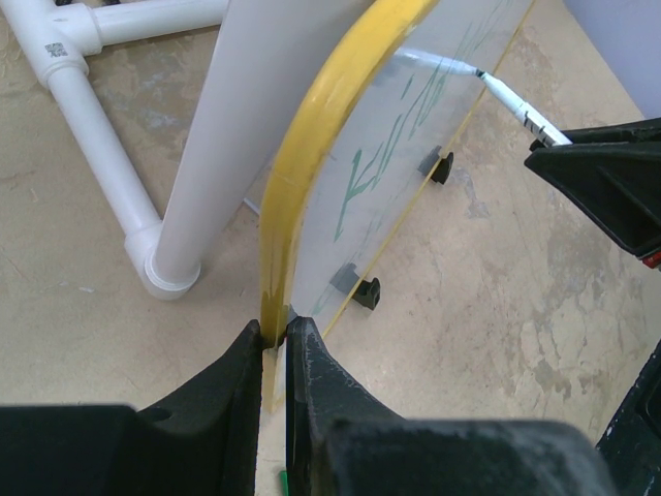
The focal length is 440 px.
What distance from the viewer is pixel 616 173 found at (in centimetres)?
24.7

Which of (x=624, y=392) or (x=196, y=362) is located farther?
(x=624, y=392)

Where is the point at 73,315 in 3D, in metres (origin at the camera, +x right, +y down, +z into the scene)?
(-0.166, 0.044, 0.276)

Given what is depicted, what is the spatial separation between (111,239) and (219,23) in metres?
0.21

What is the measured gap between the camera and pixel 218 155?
0.498 ft

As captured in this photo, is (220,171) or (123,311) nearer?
(220,171)

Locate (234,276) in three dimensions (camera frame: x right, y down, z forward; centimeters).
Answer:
(-7.1, 2.1, 32.7)

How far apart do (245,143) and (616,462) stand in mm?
475

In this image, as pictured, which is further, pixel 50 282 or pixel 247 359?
pixel 50 282

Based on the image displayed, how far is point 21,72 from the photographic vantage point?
0.30 meters

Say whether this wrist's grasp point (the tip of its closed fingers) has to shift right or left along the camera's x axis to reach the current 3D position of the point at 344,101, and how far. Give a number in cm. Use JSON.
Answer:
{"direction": "right", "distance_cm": 1.8}

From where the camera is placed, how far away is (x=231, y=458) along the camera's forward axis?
0.06 metres

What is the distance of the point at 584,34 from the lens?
614 mm

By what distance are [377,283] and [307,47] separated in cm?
25.3

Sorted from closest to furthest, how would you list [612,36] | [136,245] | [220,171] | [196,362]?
[220,171] < [136,245] < [196,362] < [612,36]

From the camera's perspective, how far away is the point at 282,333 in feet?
0.42

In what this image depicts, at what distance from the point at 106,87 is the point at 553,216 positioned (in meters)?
0.45

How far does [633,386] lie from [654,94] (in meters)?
0.42

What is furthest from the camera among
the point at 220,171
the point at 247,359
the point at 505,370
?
the point at 505,370

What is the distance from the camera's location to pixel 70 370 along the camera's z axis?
26.7 centimetres

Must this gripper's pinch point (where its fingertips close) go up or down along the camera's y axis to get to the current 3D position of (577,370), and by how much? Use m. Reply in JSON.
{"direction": "down", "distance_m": 0.095}

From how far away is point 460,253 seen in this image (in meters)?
0.42

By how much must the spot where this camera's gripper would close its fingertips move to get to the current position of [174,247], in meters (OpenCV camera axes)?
(-0.063, -0.026, 0.073)

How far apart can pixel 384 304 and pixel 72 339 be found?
0.765 ft

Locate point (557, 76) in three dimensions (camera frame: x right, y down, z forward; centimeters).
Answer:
(27.9, -21.1, 56.1)

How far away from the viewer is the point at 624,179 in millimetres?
246

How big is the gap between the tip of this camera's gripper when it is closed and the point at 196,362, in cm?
17.9
